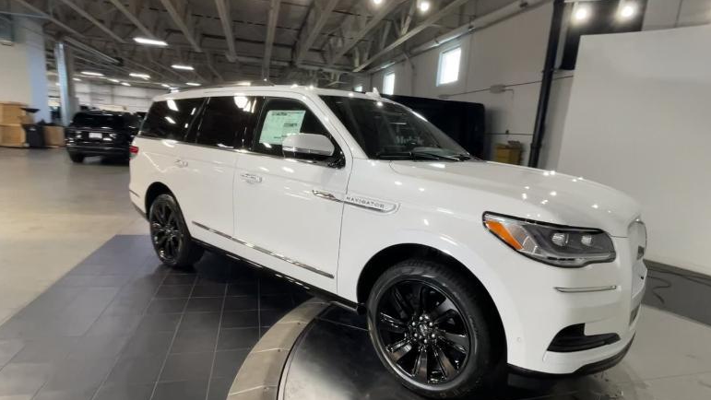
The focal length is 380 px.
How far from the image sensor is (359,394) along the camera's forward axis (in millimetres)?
2169

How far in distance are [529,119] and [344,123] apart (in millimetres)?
6829

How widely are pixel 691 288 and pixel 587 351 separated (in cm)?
375

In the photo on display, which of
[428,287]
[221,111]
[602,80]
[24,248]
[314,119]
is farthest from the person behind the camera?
[602,80]

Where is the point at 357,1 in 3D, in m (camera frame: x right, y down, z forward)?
(0.07, -5.52, 11.00)

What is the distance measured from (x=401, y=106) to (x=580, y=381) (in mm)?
2394

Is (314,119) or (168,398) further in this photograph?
(314,119)

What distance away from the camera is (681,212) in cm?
495

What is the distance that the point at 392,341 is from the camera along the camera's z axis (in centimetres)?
226

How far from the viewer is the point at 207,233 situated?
3440mm

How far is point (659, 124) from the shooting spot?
5118mm

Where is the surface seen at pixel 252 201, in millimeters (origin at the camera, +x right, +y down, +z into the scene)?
(-779, 17, 2925)

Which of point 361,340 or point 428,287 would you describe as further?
point 361,340

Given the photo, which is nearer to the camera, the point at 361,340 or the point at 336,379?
the point at 336,379

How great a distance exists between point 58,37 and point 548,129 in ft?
65.6

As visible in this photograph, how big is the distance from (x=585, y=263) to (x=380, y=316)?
1136 mm

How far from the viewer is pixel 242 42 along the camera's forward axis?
17.3 m

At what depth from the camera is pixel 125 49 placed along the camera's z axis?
20.0m

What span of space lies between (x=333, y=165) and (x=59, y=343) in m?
2.24

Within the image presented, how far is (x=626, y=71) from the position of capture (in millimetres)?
5398

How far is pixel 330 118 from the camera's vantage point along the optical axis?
2570 mm

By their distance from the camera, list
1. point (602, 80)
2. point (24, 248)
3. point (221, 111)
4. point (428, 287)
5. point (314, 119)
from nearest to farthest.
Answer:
point (428, 287)
point (314, 119)
point (221, 111)
point (24, 248)
point (602, 80)

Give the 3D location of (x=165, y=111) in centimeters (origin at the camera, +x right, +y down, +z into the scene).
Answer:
(-196, -90, 407)
